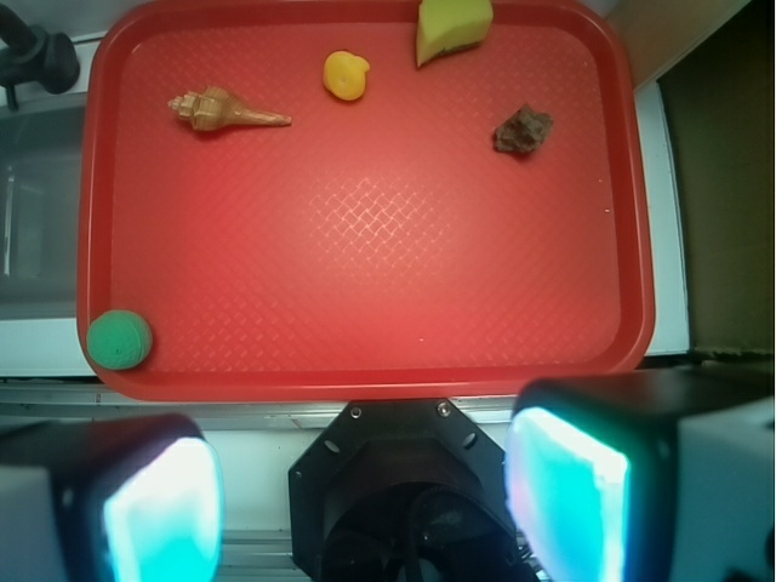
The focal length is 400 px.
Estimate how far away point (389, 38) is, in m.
0.303
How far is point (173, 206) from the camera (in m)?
0.293
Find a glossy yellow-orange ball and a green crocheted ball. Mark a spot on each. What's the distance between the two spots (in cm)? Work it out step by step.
Glossy yellow-orange ball: at (348, 75), depth ~ 28.2 cm
Green crocheted ball: at (119, 338), depth ~ 26.5 cm
Gap across the image ~ 24.3 cm
Depth gap = 28.2 - 26.5 = 1.7 cm
Straight-line distance = sqrt(gap across the image**2 + depth gap**2) = sqrt(24.3**2 + 1.7**2) = 24.4 cm
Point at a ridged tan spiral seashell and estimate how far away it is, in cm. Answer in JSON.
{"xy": [224, 112], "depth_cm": 28.3}
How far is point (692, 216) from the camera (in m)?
0.296
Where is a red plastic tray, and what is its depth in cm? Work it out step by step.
Location: (363, 304)
Edge pixels: (81, 200), (645, 200)
Apparent span = 645 - 81 = 564 px
Real span ~ 41.7 cm
Depth = focal length * real span / apparent span = 400 * 41.7 / 564 = 29.6 cm
